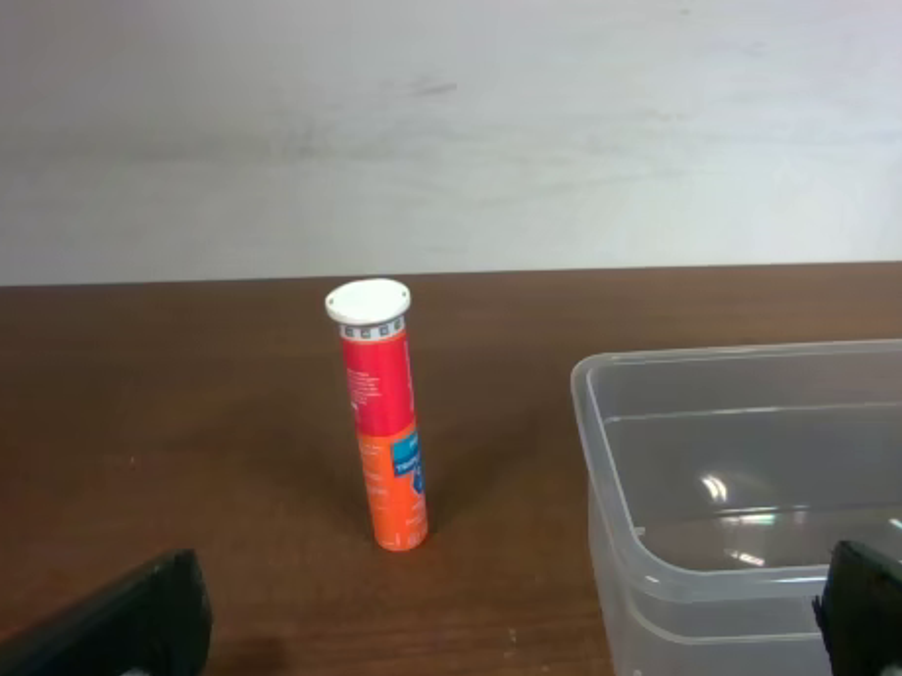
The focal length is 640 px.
To sit in the horizontal centre of the image, should the container at column 779, row 449 move right or left?
Options: right | left
Answer: left
In the camera image, which side of the white cap at column 365, row 302 is the hand on: right or left?
Options: right | left
Answer: right
Image-space vertical direction of the white cap at column 365, row 302 relative to the container at column 779, row 449: up or down?
Options: up | down
Answer: up
moving the gripper 300 mm forward: do the fingertips end up past the container at column 779, row 449?
Options: No | Yes
Answer: Yes
